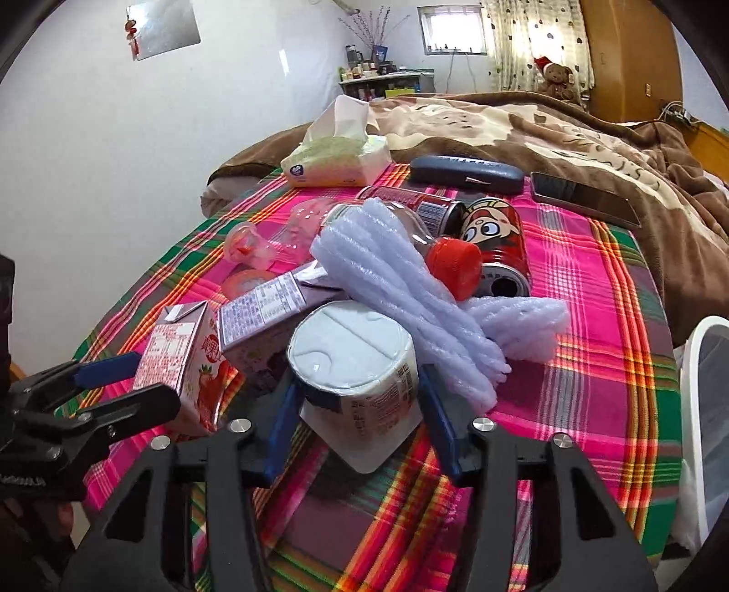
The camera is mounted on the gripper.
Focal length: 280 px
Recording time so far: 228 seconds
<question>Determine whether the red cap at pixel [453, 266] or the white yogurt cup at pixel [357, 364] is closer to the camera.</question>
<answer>the white yogurt cup</answer>
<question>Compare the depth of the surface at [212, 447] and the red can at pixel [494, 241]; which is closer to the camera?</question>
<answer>the surface at [212, 447]</answer>
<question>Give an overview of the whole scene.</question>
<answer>A black gripper reaches over a table crowded with drink cartons, cans, a tissue pack, a phone and other small items. Behind the table is a bed with a rumpled brown and beige blanket. Farther back are a small curtained window, a cluttered shelf and a teddy bear.</answer>
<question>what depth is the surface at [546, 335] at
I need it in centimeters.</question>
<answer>11.7 cm</answer>
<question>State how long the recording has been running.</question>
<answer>228 seconds</answer>
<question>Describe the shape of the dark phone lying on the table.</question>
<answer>It is a flat, thin rectangle.</answer>
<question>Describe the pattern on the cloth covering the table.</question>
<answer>It has a plaid pattern of crossing stripes in pink, green, yellow and other colours.</answer>
